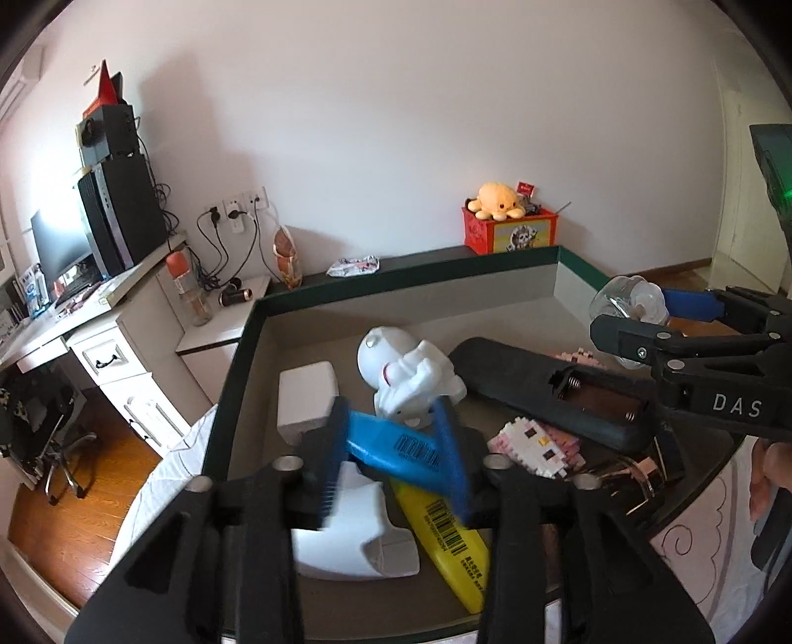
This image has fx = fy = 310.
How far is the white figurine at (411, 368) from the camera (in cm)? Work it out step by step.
Actual span: about 4.3 cm
Edges: (374, 397), (437, 348)
Span in the image = sqrt((437 - 374)^2 + (397 - 348)^2) = 80 px
Depth = focal length * actual span / span in the image = 310 * 4.3 / 80 = 16.7 cm
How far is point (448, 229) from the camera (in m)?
1.172
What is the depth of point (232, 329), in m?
0.856
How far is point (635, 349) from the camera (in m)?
0.103
